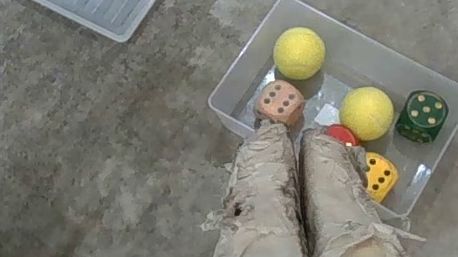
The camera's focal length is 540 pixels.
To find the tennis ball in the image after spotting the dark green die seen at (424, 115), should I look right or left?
left
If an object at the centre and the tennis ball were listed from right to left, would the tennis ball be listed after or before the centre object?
before
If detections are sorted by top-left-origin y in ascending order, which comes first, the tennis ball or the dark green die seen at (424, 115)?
the tennis ball
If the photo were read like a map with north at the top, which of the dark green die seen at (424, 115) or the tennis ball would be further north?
the tennis ball
